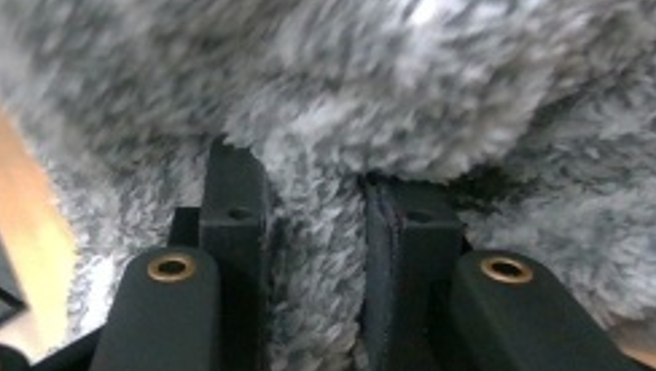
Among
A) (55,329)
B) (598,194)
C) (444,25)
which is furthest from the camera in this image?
(55,329)

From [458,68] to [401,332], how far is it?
0.033 metres

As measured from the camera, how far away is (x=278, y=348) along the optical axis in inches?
3.21

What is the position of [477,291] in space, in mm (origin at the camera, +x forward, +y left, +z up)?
(67, -16, -11)

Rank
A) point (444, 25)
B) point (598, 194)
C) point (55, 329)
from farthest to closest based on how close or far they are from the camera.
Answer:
point (55, 329)
point (598, 194)
point (444, 25)

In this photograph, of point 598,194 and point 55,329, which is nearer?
point 598,194

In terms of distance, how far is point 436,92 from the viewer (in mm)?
72

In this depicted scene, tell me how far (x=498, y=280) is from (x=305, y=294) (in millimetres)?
26

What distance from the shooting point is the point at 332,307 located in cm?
8.1

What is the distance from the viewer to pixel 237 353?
7.5cm

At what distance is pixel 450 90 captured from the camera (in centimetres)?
7.2

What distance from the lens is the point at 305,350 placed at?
0.267 ft

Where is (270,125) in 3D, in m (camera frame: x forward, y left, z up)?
(0.080, 0.008, 0.008)

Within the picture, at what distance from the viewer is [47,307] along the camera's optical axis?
238 millimetres

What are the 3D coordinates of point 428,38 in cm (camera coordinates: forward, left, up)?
(6.9, -1.1, 1.7)

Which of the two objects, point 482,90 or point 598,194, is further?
point 598,194

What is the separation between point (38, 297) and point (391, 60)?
227 mm

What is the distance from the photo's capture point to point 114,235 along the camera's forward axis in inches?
3.38

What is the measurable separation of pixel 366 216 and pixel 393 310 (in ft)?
0.044

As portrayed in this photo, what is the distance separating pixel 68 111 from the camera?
7.2 centimetres

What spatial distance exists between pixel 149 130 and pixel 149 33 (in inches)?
0.60

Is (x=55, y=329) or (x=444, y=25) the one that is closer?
(x=444, y=25)

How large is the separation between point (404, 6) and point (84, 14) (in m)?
0.038
